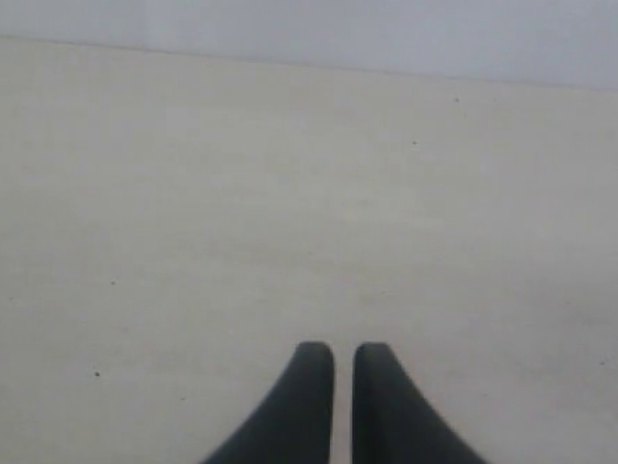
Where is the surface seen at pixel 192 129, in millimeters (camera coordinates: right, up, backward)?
(-94, 83, -564)

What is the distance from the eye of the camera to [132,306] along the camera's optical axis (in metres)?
0.39

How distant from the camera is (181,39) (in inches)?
25.52

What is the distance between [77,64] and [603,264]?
0.50 m

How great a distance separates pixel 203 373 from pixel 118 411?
0.04 m

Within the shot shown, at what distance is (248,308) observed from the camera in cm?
39.0

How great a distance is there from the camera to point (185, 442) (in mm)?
317

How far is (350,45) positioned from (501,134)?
6.67 inches

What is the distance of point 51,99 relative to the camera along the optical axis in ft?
1.98

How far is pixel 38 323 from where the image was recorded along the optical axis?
38.2 cm

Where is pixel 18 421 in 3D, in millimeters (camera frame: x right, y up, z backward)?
(-133, -87, -329)

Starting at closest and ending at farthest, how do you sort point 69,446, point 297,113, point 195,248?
point 69,446, point 195,248, point 297,113

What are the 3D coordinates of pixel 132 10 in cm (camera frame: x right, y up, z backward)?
(-15.8, 19.9, -63.5)

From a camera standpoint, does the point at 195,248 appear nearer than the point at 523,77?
Yes

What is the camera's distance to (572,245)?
439 millimetres

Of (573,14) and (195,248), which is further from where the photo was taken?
(573,14)

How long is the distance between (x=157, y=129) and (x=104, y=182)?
8.5 cm

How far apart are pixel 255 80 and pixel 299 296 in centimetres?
30.8

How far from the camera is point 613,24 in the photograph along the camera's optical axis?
607mm

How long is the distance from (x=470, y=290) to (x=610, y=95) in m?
0.33

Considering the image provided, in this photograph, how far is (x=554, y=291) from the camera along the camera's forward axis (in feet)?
1.32

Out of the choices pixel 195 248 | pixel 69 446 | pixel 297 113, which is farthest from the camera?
pixel 297 113

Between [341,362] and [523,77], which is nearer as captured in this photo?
[341,362]
